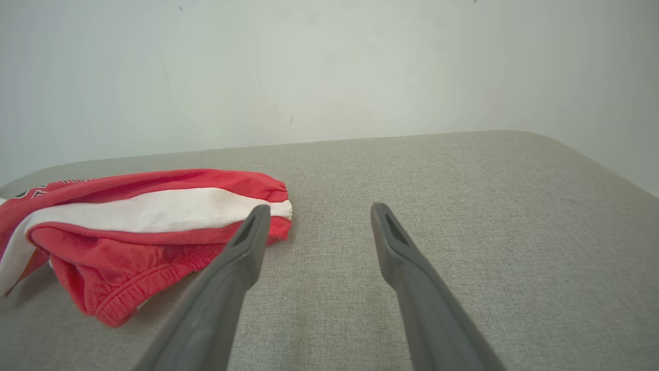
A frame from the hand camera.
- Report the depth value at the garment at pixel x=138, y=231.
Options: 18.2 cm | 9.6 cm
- 18.2 cm
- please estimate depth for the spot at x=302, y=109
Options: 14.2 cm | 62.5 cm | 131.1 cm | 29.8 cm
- 62.5 cm
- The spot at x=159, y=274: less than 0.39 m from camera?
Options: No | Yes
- Yes
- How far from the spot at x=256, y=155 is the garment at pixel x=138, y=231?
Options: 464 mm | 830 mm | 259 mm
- 259 mm
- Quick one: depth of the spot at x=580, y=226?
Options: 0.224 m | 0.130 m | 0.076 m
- 0.224 m
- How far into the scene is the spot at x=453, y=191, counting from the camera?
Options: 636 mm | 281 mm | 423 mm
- 281 mm
